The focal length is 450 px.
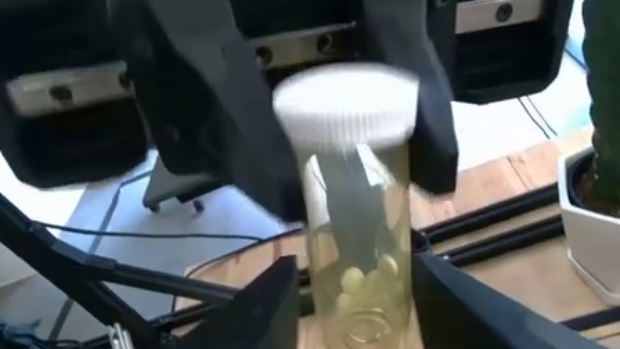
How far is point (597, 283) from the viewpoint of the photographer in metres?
0.47

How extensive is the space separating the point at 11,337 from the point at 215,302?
0.36 m

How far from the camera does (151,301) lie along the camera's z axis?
684mm

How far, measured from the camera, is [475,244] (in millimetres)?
587

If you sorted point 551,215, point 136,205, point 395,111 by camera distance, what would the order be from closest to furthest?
point 395,111, point 551,215, point 136,205

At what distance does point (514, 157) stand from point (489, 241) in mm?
177

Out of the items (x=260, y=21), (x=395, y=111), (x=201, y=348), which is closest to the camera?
(x=201, y=348)

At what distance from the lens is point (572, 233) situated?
17.80 inches

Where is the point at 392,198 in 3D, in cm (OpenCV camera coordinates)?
(1.7, 0.5, 9.2)

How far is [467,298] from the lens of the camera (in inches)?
3.09

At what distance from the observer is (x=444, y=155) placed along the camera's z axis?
0.326 feet

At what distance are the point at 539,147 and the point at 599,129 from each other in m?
0.30

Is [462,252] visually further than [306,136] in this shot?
Yes

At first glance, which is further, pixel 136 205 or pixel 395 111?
pixel 136 205

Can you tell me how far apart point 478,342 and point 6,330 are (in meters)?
0.82

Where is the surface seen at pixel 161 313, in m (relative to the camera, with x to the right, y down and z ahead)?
(-0.235, 0.220, 0.701)

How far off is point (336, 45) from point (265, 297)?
0.08m

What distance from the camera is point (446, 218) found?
656 millimetres

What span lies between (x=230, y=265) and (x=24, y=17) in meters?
0.69

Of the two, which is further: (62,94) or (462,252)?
(462,252)

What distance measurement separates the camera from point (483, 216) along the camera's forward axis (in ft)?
2.00

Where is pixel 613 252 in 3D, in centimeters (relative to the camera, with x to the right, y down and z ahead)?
(29.2, 7.5, 41.8)

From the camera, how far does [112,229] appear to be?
283.0 centimetres
